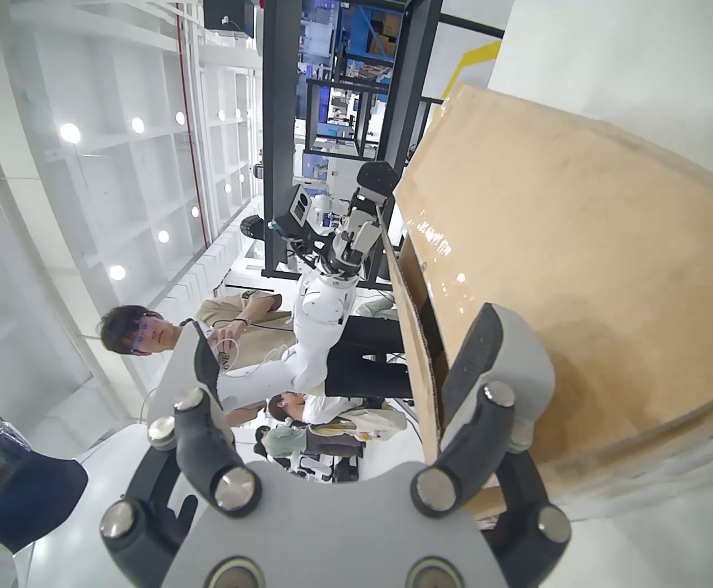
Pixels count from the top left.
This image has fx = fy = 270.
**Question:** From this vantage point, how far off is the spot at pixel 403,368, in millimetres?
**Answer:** 1043 millimetres

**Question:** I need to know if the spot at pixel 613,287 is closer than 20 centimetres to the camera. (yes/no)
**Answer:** Yes

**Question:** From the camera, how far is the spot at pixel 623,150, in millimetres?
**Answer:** 97 millimetres

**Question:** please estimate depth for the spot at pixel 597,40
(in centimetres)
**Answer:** 25.5 centimetres

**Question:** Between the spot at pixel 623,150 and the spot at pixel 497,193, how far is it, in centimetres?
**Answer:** 6.4 centimetres

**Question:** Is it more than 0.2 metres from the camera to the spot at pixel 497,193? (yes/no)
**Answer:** No

